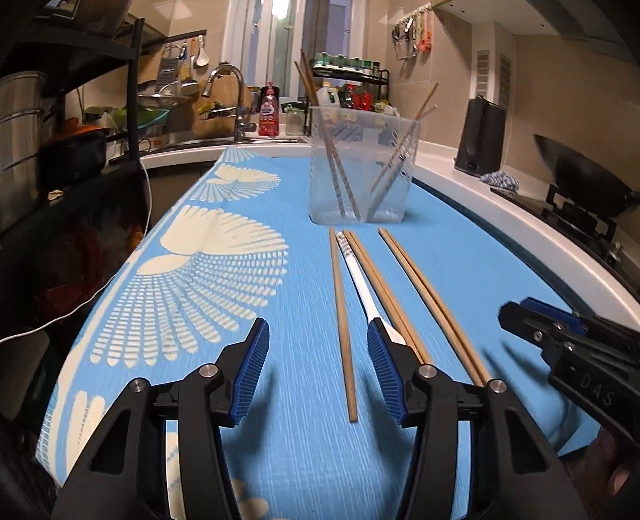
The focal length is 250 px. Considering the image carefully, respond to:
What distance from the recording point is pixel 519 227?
0.980ft

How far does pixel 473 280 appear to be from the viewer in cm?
24.0

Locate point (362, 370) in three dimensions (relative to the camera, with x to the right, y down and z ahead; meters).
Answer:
(0.027, 0.070, 0.147)

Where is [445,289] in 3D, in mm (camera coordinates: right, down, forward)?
(124, 29, 223)

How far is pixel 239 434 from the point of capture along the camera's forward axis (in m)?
0.101

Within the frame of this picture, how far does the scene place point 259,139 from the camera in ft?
3.520

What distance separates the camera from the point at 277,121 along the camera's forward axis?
1.084 meters

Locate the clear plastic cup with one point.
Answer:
(361,167)

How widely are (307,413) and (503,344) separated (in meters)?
0.168

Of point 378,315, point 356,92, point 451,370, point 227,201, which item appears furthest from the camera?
point 356,92

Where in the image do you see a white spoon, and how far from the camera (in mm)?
(361,280), 222 mm

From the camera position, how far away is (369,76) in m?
0.997

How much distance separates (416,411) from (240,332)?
0.446 feet

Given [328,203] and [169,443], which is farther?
[328,203]

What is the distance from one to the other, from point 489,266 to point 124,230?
3.265ft

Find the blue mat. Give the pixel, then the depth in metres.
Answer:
(222, 288), 0.204 metres

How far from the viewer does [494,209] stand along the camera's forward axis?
0.352 meters

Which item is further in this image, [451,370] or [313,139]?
[313,139]

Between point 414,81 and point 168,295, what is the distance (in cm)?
118.4

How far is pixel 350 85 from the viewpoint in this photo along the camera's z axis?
102.3 centimetres
